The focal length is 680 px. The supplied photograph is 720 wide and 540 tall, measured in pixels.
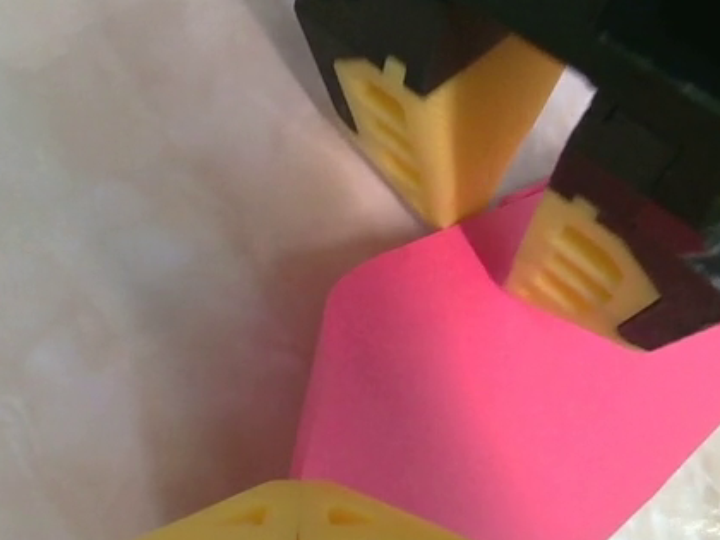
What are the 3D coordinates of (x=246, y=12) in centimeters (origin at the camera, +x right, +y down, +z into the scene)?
(-2.4, -5.3, 13.6)

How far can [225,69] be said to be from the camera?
0.432ft

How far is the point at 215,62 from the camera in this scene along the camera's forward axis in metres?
0.13

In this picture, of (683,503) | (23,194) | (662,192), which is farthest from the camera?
(683,503)

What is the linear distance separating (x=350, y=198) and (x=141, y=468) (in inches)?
2.76

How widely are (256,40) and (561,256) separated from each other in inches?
2.92

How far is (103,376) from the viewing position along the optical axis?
11.0cm

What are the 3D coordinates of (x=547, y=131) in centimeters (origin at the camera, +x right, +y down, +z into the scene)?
(5.2, -3.9, 19.4)

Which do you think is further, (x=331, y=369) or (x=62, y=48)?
(x=331, y=369)

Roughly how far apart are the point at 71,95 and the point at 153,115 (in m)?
0.01

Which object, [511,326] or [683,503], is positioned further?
[683,503]

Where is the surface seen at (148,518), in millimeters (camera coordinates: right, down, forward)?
(-36, 42, 112)

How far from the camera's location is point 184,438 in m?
0.12

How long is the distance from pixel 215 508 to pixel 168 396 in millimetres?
41

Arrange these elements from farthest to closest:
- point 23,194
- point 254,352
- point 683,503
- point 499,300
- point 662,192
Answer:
1. point 683,503
2. point 499,300
3. point 254,352
4. point 23,194
5. point 662,192

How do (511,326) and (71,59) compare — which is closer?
(71,59)

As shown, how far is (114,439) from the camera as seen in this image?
11.0 cm

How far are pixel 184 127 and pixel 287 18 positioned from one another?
37mm

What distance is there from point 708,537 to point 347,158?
6.76 inches

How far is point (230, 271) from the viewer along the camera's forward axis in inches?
5.00

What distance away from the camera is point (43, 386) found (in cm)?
10.4

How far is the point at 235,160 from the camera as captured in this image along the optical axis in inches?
5.15

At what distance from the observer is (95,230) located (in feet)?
0.37
